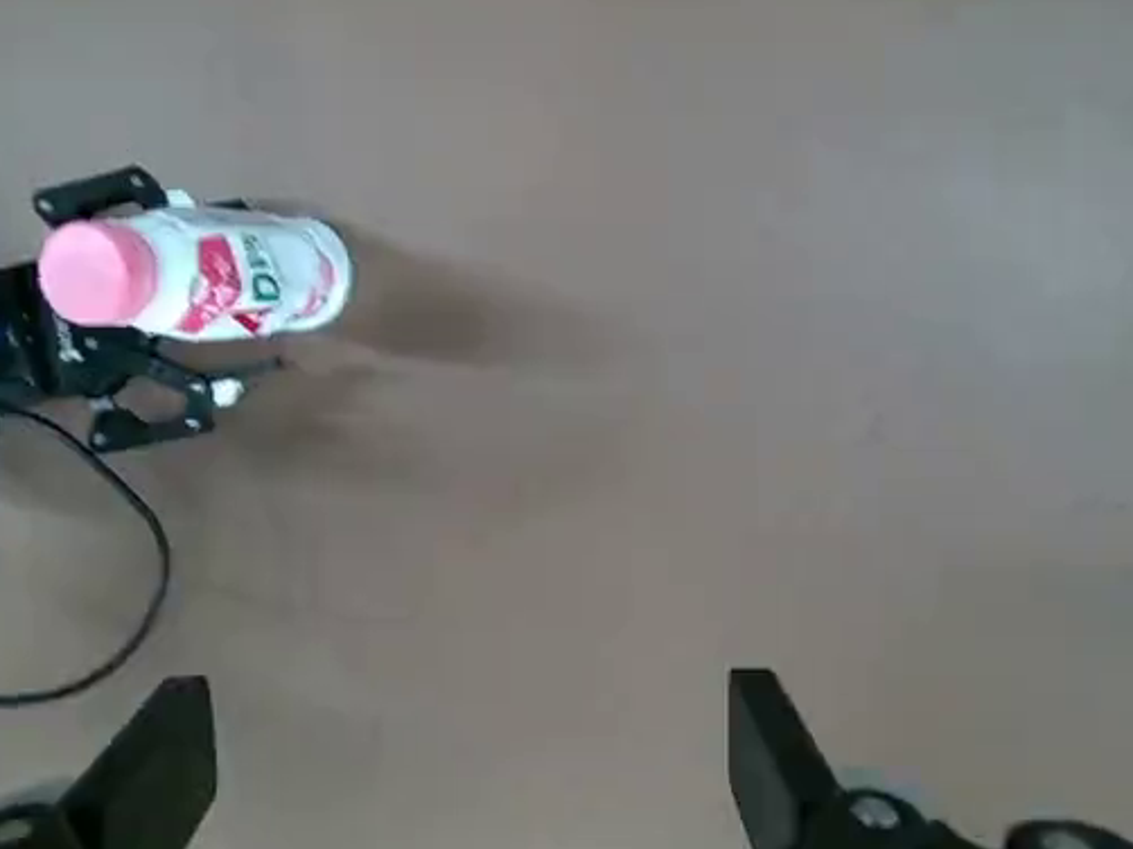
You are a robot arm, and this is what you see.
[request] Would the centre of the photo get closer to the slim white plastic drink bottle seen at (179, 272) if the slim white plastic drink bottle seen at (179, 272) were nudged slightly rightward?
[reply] Yes
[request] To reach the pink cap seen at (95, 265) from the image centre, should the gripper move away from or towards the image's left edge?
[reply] Towards
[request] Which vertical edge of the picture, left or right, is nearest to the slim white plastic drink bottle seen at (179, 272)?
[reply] Left
